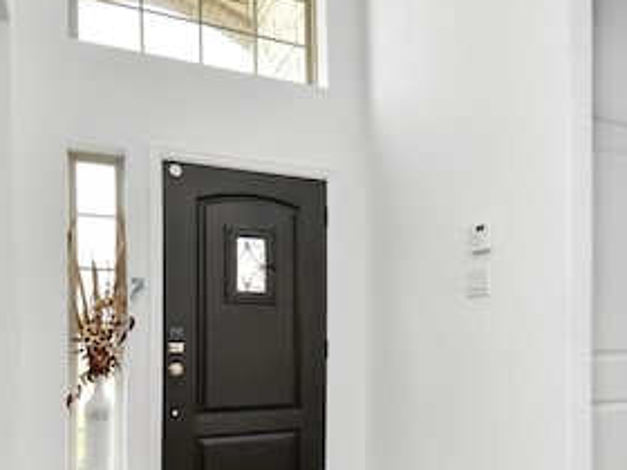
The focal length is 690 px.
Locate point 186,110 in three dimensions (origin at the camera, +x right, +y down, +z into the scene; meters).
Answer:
(-0.63, -0.62, 3.86)

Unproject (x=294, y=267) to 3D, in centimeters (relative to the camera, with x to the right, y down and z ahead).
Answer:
(-9, 19, 393)

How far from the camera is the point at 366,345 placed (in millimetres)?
3979

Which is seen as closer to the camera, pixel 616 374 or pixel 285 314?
pixel 616 374

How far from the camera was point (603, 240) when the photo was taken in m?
2.79

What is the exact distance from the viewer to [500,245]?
8.98 feet

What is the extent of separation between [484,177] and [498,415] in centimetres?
100

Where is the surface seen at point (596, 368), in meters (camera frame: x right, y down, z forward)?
(1.17, 0.55, 2.68)

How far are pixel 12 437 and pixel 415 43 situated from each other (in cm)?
265

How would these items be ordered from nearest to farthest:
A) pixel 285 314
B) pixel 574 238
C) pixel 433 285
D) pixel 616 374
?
1. pixel 574 238
2. pixel 616 374
3. pixel 433 285
4. pixel 285 314

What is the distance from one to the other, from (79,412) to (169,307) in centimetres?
67

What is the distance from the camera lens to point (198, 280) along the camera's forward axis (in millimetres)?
3729

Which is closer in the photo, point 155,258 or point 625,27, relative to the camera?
point 625,27

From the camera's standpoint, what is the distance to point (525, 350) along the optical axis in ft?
8.27

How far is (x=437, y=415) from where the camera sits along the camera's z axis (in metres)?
3.15

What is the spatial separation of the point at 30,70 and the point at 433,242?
2059mm

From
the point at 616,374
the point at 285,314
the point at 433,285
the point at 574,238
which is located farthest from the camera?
the point at 285,314

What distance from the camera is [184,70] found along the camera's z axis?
389 cm

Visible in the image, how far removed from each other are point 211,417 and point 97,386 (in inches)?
22.6

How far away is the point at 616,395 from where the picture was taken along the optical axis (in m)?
2.71

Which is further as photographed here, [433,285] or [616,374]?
[433,285]

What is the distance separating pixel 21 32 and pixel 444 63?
77.9 inches

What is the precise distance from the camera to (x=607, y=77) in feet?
9.51
